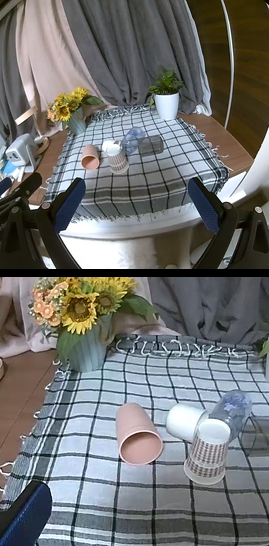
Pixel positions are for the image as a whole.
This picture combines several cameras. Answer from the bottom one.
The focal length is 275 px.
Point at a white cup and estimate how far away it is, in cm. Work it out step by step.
Location: (184, 421)
Endpoints: (175, 437), (190, 403)
Size in the image = √((190 − 175)² + (437 − 403)²) = 37 px
True size ≈ 6.7 cm
Depth = focal length × true size ÷ size in the image = 275 × 6.7 ÷ 37 = 49.8 cm
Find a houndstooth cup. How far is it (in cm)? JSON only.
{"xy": [206, 454], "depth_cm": 40.6}
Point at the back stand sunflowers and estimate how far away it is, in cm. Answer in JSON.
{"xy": [87, 303], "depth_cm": 53.1}
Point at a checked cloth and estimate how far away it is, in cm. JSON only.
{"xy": [122, 503], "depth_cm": 39.1}
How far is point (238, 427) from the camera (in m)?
0.494
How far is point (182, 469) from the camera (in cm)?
45.8
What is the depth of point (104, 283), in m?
0.579
